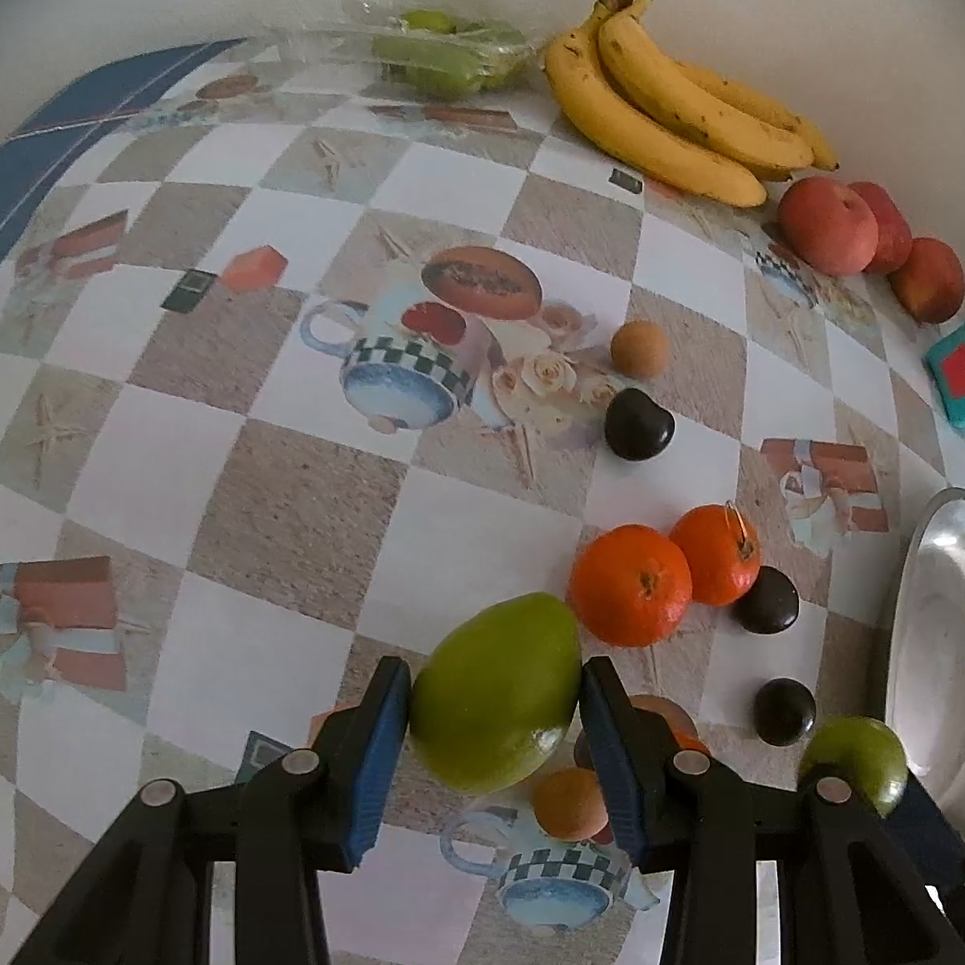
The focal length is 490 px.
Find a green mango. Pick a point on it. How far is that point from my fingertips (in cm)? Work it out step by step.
Where the fingertips would meet: at (488, 666), depth ~ 13.1 cm
Green mango: at (496, 695), depth ~ 10.4 cm
Forward = object depth - fingertip depth = 10.4 - 13.1 = -2.7 cm
Right of the fingertips ~ 0.2 cm
Down from the fingertips ~ 0.0 cm
Distance = sqrt(forward**2 + right**2 + down**2) = sqrt((-2.7)**2 + 0.2**2 + 0.0**2) = 2.7 cm
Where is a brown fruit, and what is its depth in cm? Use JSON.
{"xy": [638, 348], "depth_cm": 18.2}
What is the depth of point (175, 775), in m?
0.137
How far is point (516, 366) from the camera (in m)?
0.191
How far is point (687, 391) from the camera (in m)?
0.204
